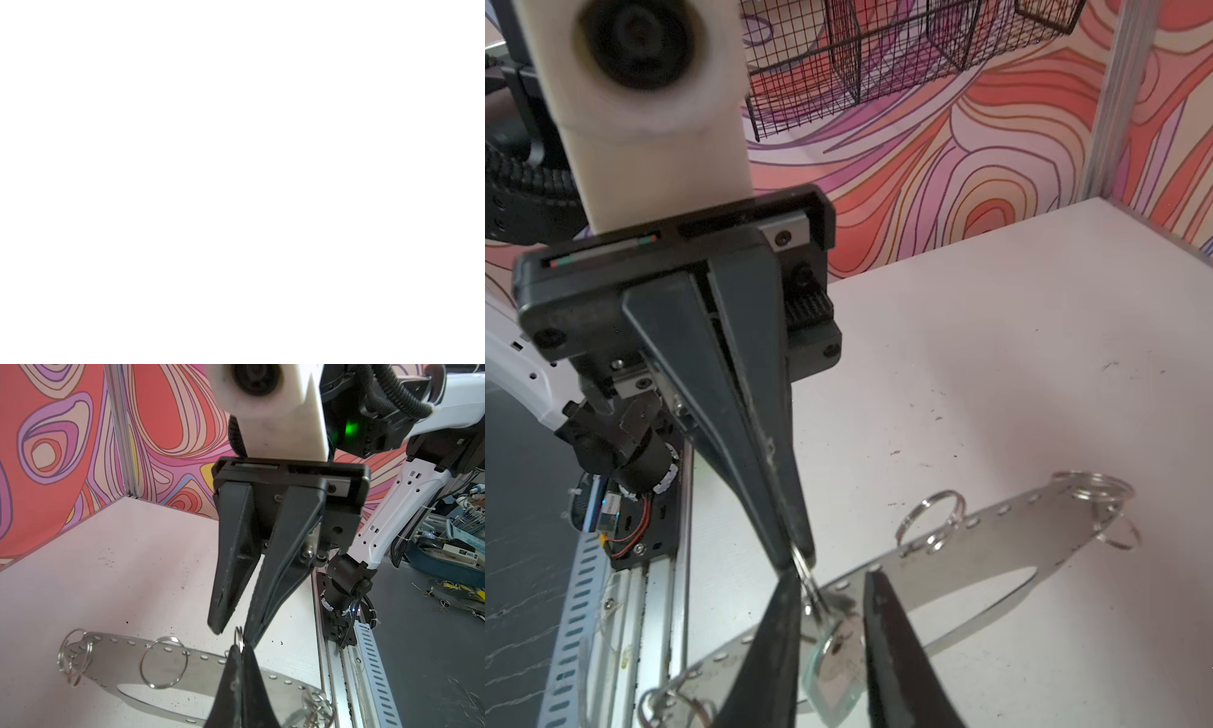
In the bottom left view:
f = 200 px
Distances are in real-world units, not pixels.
**I'd like to know the distance between the spot at (63, 606) and the spot at (243, 685). No need to be exact. Answer in a sentence.**
The distance of the spot at (63, 606) from the spot at (243, 685) is about 500 mm.

**I'd like to know the distance between the spot at (239, 521) and the spot at (241, 500). No need to be exact. Answer in a sentence.**
The distance of the spot at (239, 521) from the spot at (241, 500) is about 12 mm.

**I'd like to know the distance between the spot at (325, 611) and the spot at (356, 696). No need to be exact. Answer in a sentence.**
The distance of the spot at (325, 611) from the spot at (356, 696) is about 159 mm.

**Give me the range from the camera to the spot at (241, 500). No need to be exact. Answer in a sentence.**
In camera coordinates, the spot at (241, 500) has a depth of 120 mm.

**Estimate depth: the spot at (356, 696). No need to be exact. Answer in a sentence.**
From the viewpoint of this photo, the spot at (356, 696) is 371 mm away.

**Tell me the distance from the camera to the spot at (63, 606). No need to be exact. Answer in a sentence.**
From the lens, the spot at (63, 606) is about 408 mm away.

**From this vantage point, how far off is the spot at (243, 685)? No need to be exact. Answer in a sentence.**
Judging by eye, the spot at (243, 685) is 70 mm from the camera.

**So how far away from us is the spot at (325, 611) in this picture? No need to be exact. Answer in a sentence.**
The spot at (325, 611) lies at roughly 488 mm from the camera.

